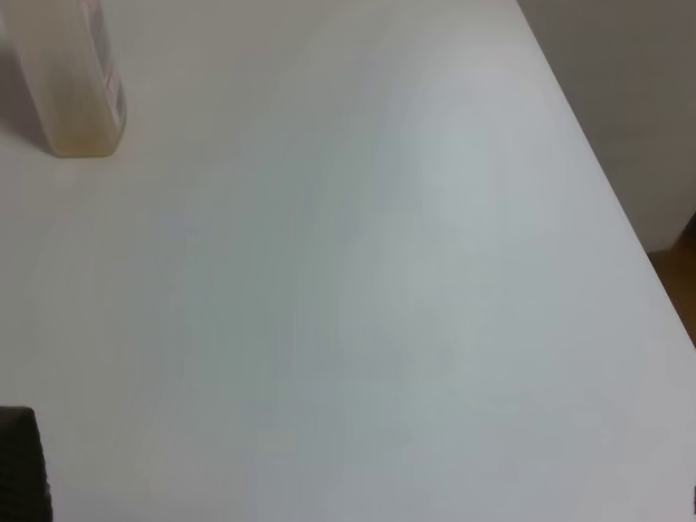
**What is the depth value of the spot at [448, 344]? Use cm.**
40.1

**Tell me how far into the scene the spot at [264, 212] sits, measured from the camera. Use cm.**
45.7

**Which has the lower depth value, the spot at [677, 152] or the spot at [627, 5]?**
spot at [627, 5]

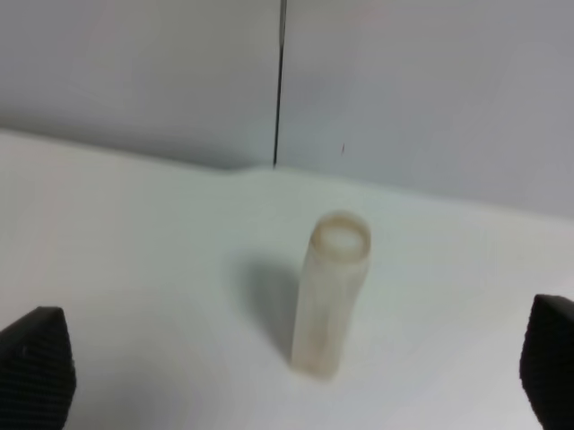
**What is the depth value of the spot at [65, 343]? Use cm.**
11.3

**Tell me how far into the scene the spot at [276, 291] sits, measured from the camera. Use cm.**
51.8

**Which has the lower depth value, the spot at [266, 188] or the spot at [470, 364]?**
spot at [470, 364]

